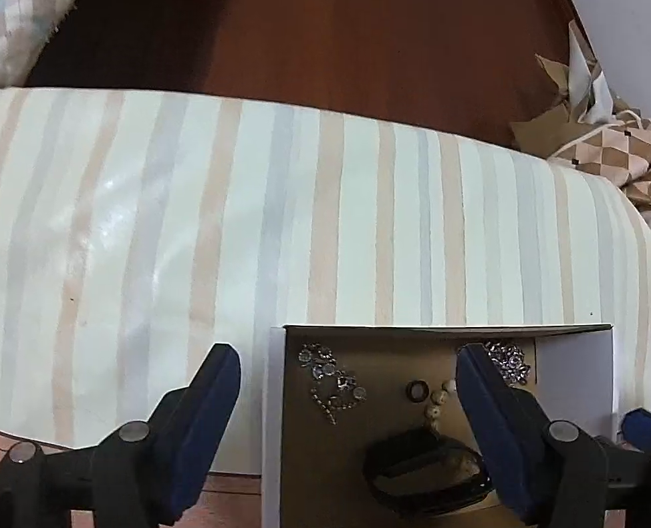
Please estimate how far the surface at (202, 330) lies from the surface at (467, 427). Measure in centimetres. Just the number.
16.6
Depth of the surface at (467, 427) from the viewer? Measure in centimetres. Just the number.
22.6
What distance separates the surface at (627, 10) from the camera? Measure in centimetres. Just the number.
70.8
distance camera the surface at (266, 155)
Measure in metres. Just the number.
0.238
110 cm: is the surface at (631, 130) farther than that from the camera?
no
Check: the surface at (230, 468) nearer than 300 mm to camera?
yes
